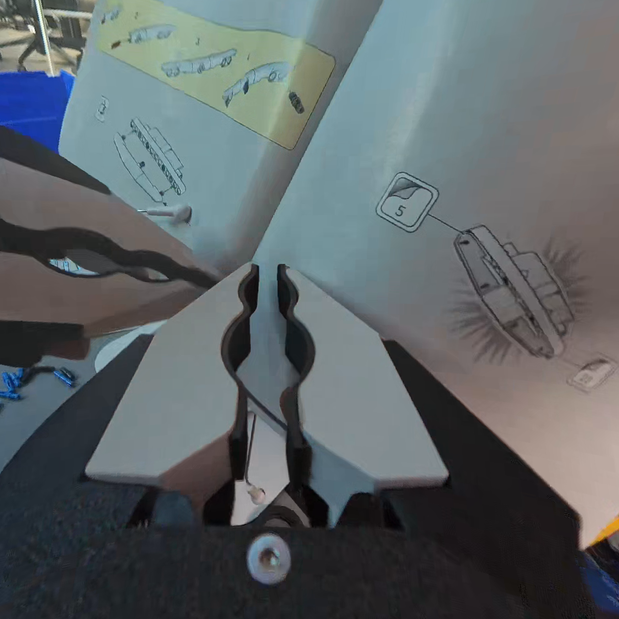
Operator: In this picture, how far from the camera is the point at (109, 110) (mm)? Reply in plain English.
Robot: The camera is 237 mm from the point at (109, 110).
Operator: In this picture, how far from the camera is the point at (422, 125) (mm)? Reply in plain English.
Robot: The camera is 115 mm from the point at (422, 125).
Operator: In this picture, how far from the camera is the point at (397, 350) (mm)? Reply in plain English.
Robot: The camera is 94 mm from the point at (397, 350).
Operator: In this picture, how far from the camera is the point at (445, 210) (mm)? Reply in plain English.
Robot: The camera is 122 mm from the point at (445, 210).
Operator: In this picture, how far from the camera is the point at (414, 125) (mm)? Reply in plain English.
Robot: The camera is 116 mm from the point at (414, 125).
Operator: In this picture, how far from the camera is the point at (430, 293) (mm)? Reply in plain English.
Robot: The camera is 136 mm from the point at (430, 293).
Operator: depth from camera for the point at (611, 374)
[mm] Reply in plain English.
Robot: It's roughly 142 mm from the lens.
